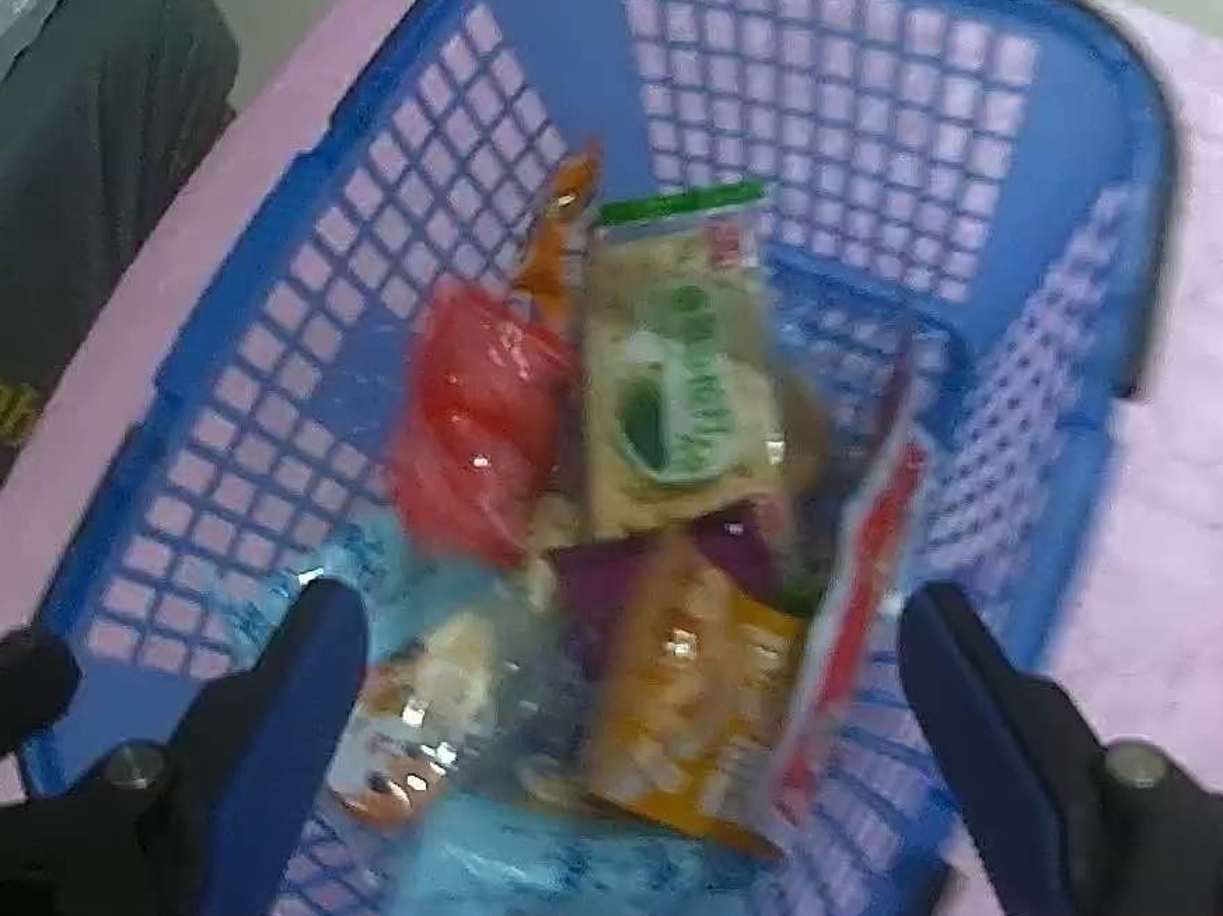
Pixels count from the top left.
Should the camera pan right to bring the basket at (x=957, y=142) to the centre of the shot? yes
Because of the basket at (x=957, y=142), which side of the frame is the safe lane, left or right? left
